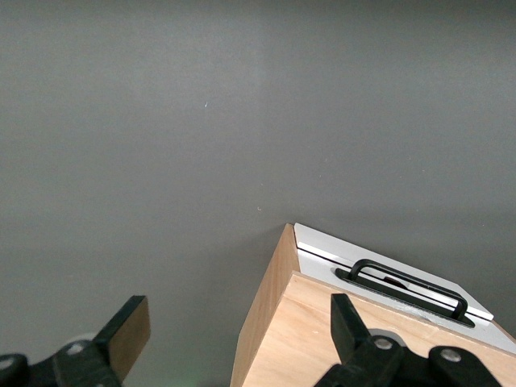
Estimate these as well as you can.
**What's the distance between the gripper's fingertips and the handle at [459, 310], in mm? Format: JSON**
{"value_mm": 391}

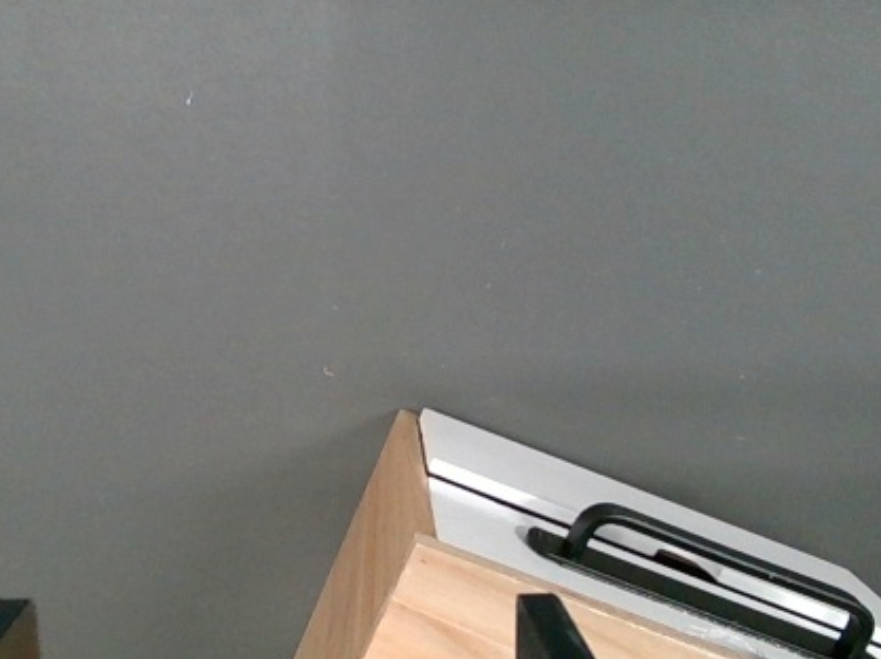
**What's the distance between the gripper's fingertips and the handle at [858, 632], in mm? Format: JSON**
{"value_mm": 393}

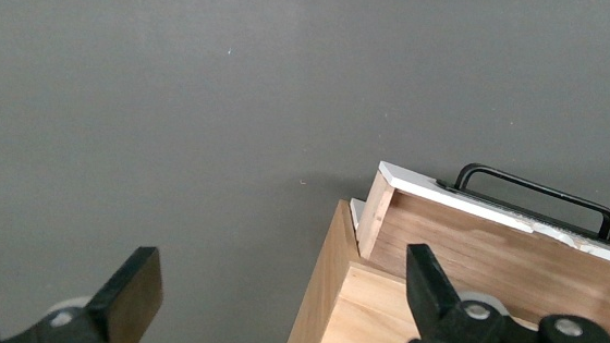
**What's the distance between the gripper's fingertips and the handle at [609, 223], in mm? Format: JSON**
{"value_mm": 410}

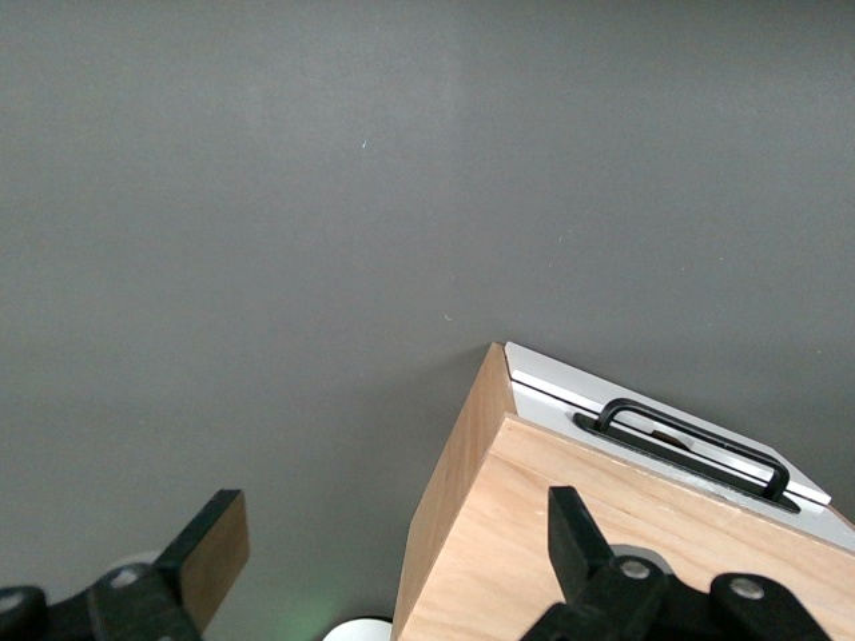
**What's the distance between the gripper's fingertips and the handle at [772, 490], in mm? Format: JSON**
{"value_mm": 403}

